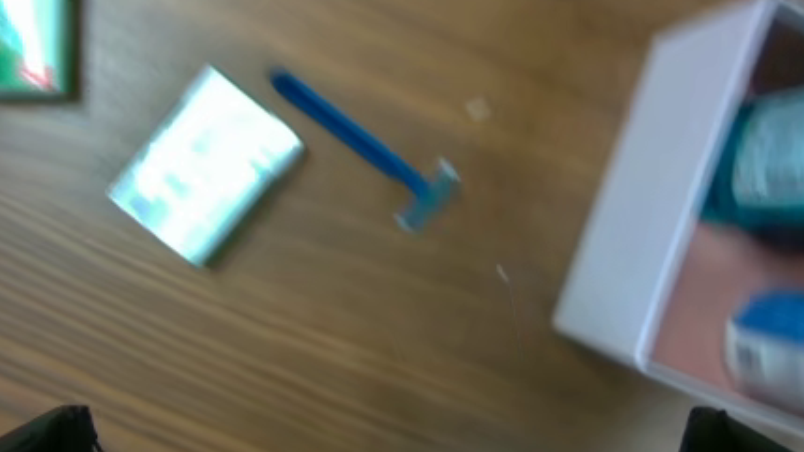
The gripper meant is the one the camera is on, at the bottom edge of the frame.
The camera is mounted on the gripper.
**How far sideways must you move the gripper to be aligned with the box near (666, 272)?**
Right: 12.7 cm.

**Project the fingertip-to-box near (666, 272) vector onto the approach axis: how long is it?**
16.8 cm.

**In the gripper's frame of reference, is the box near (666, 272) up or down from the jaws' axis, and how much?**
Down: 7.1 cm.

